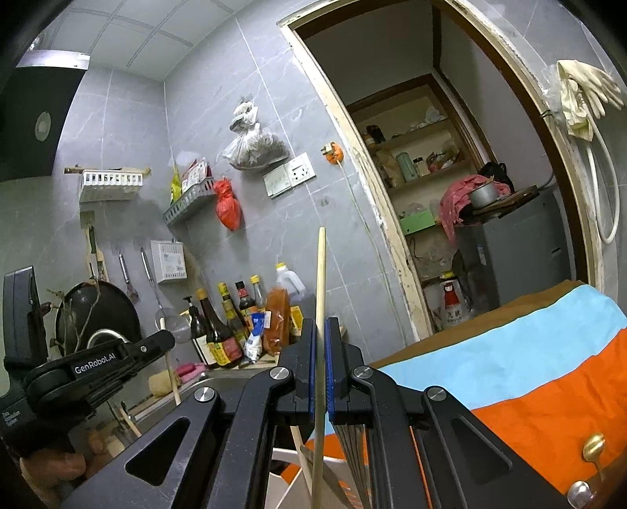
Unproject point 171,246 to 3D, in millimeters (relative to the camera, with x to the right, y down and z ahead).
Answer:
(-529, -66, 776)

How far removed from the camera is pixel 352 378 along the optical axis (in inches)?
2.88

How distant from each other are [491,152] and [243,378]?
6.370ft

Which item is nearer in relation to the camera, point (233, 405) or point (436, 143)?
point (233, 405)

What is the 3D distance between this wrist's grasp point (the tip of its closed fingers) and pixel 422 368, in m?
0.28

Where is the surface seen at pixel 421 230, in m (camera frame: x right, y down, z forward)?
(0.825, -0.258, 1.733)

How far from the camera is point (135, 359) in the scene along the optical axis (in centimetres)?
12.3

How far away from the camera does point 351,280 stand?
0.71 metres

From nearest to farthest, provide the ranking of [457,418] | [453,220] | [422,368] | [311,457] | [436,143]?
1. [457,418]
2. [311,457]
3. [422,368]
4. [453,220]
5. [436,143]

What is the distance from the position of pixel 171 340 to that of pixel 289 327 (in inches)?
21.13

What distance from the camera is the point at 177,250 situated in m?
0.79

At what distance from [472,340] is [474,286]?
1.13 meters

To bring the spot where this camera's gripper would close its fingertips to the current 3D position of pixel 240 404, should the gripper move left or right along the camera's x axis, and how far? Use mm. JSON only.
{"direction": "left", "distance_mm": 23}

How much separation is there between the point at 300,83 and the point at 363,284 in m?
0.71

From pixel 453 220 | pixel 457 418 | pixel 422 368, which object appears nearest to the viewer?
pixel 457 418

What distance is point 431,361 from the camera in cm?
32.5

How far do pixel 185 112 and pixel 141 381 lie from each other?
3.813 feet

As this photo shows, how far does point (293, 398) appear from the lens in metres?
0.07

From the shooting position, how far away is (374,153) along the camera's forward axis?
1.79 m

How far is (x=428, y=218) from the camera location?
1615 millimetres

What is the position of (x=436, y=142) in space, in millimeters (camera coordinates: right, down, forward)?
(1012, -1016, 1642)

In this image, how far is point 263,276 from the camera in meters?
0.82

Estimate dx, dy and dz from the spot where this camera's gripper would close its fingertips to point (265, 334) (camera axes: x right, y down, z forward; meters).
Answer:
(-0.148, 0.174, 0.557)

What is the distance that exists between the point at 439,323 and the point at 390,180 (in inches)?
46.80

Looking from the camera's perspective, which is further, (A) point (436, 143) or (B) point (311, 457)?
(A) point (436, 143)

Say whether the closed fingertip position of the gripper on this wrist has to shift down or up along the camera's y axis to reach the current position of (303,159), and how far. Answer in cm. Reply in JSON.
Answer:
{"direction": "up", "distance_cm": 35.9}
